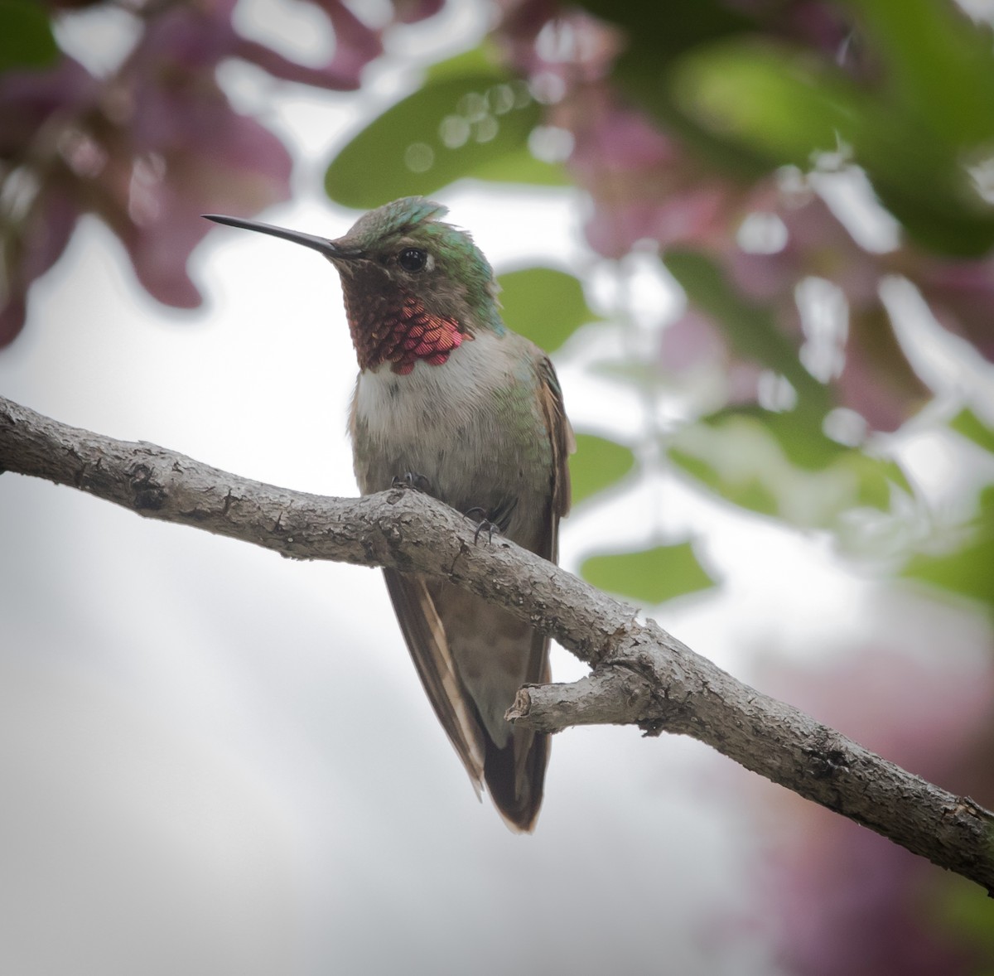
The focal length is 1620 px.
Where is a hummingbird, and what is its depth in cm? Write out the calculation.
Pixel: (458, 456)
Endpoints: (403, 202), (523, 828)
Apparent size = √((523 - 403)² + (828 - 202)²) = 637 px
Actual size ≈ 8.0 cm
Distance from the camera = focal length · actual size / apparent size = 1620 · 8.0 / 637 = 20.3 cm
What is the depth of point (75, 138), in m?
0.141
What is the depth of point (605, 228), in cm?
14.9
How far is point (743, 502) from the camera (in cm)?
15.9
